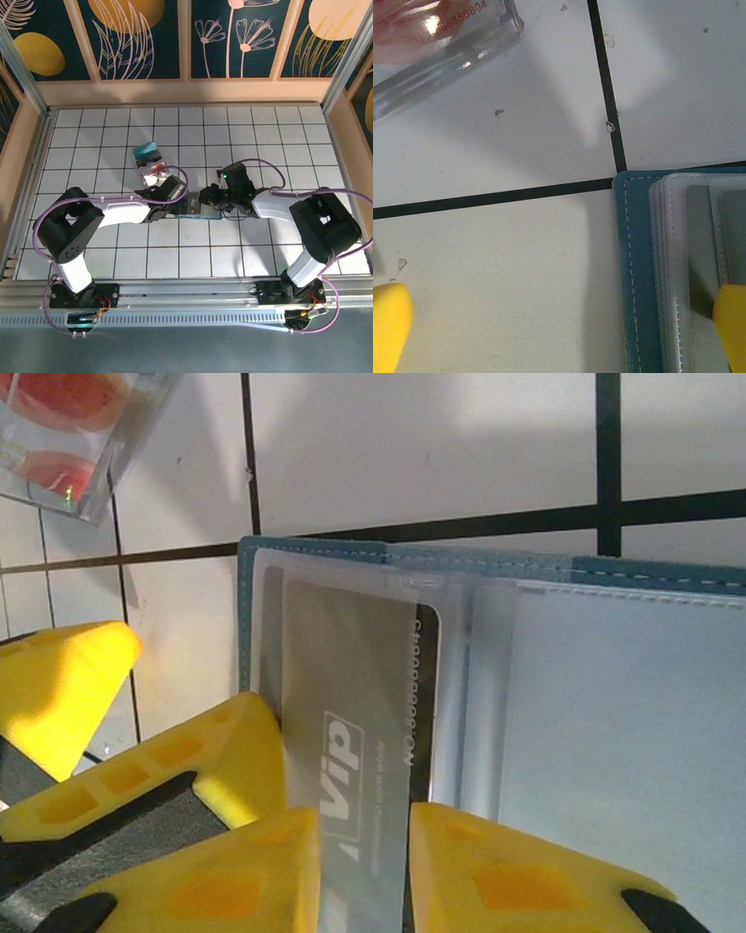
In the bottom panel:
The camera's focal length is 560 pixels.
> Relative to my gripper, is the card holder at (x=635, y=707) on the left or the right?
right
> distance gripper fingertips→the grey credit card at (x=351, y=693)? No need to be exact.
roughly 3 cm
